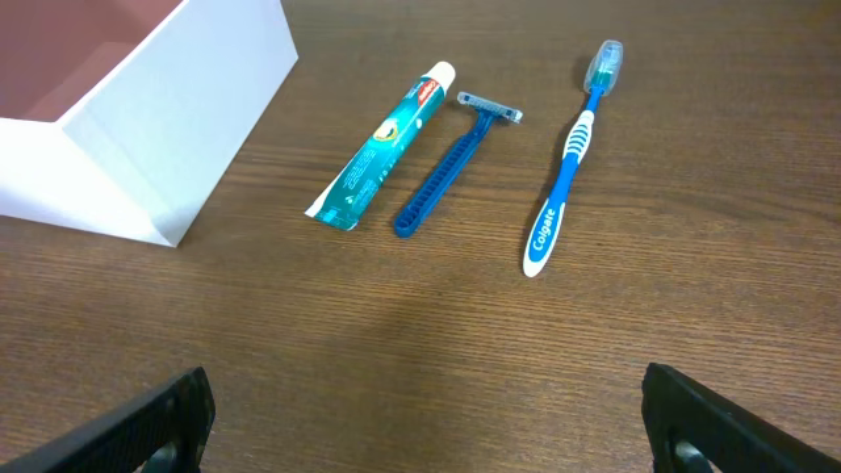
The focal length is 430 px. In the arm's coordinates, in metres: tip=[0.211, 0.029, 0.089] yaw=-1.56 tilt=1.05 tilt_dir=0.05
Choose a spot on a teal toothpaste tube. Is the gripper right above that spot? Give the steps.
Teal toothpaste tube: pixel (339, 205)
Going straight down, the gripper lands at: (432, 459)
Error right in the picture: about -0.052 m
Error up in the picture: about 0.130 m
Picture right, in the arm's axes = (cos(yaw), sin(yaw)) = (cos(-1.56), sin(-1.56)) = (0.011, -1.000)
Picture up, in the arm's axes = (-sin(yaw), cos(yaw)) = (1.000, 0.011)
Move = error right * picture right + error up * picture up = -0.052 * (0.011, -1.000) + 0.130 * (1.000, 0.011) = (0.129, 0.053) m
New position = tip + move = (0.211, 0.029) + (0.129, 0.053) = (0.340, 0.082) m
Length of the move = sqrt(0.129^2 + 0.053^2) = 0.139 m
Lined up (within 0.02 m)? 0.139 >= 0.02, so no
